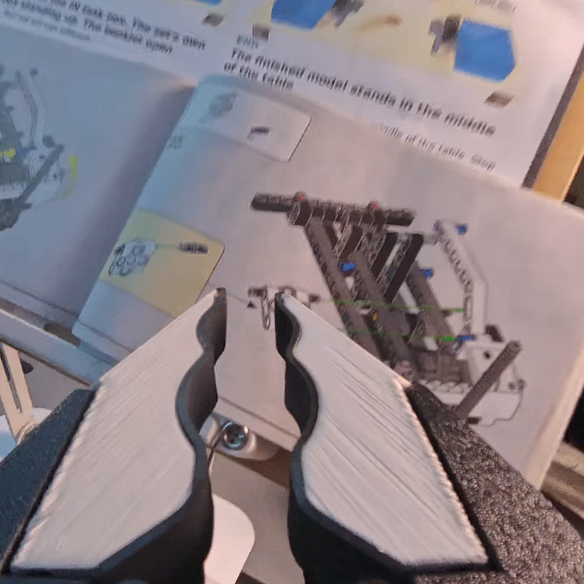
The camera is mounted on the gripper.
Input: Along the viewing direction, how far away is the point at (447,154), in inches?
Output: The distance between the lens and the point at (447,154) is 7.8 inches.
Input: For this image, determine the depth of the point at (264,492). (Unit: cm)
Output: The z-distance from the camera to the point at (264,492) is 37.8 centimeters.
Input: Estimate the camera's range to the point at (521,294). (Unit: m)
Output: In this image, the depth of the point at (521,294) is roughly 0.178 meters.
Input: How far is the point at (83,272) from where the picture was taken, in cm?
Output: Measured from the camera, the point at (83,272) is 19.3 centimeters away.
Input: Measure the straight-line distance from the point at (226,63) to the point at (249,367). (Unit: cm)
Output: From the point at (226,63) to the point at (249,367) it is 13.8 centimeters.
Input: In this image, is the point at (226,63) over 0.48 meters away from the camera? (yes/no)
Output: No.
